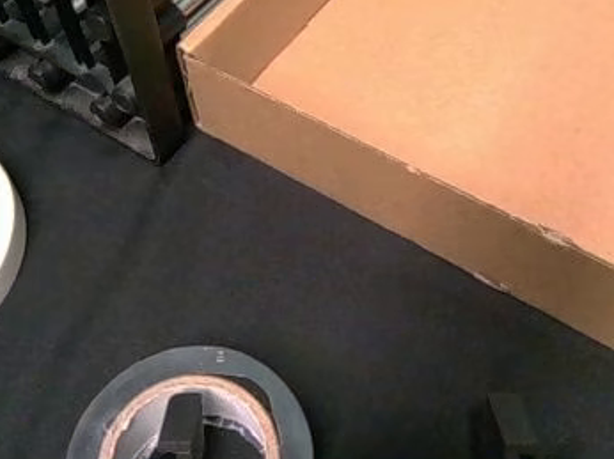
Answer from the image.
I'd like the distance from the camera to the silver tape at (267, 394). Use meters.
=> 0.181 m.
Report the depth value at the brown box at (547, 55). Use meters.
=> 0.270 m.
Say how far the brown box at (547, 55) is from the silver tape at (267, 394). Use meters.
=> 0.176 m.
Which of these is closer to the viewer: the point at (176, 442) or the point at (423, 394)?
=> The point at (176, 442).
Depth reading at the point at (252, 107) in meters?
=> 0.222 m.
